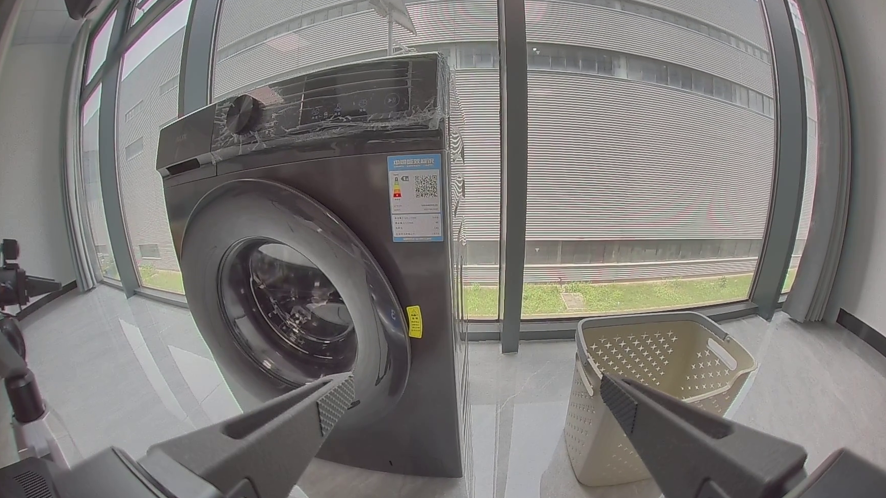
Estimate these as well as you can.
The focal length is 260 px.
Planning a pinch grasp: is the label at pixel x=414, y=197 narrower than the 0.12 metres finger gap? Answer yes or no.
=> Yes
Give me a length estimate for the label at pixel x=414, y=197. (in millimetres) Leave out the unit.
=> 110
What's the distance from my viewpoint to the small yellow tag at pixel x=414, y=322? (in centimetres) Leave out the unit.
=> 36.7
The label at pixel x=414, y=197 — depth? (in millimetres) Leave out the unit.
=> 318
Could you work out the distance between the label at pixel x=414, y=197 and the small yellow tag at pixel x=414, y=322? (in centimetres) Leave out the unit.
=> 17.7
